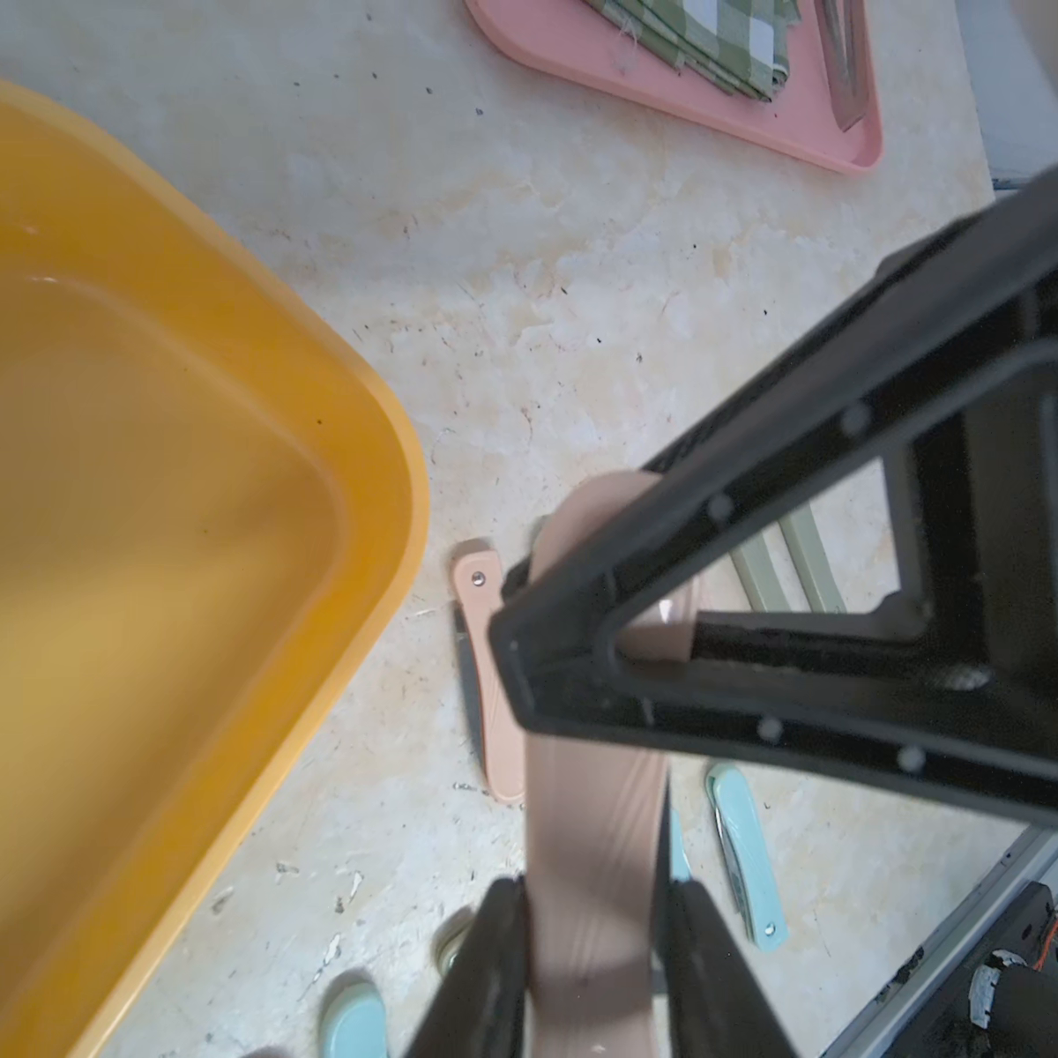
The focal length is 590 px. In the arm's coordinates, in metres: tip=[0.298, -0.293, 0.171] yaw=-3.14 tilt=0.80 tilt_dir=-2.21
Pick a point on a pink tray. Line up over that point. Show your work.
Pink tray: pixel (585, 56)
Where the gripper would land: (574, 885)
Offset right in the image ≈ 0.093 m
Offset up in the image ≈ 0.315 m
Image right, in the arm's axes = (cos(yaw), sin(yaw)) = (cos(-3.14), sin(-3.14)) = (-1.000, -0.002)
Image up, in the arm's axes = (-sin(yaw), cos(yaw)) = (0.002, -1.000)
Move = offset right * image right + offset up * image up = 0.093 * (-1.000, -0.002) + 0.315 * (0.002, -1.000) = (-0.092, -0.315) m
New position = tip + move = (0.298, -0.293) + (-0.092, -0.315) = (0.206, -0.608) m
Distance to move = sqrt((-0.092)^2 + (-0.315)^2) = 0.328 m
Lined up to begin with (within 0.02 m)? 0.328 >= 0.02, so no
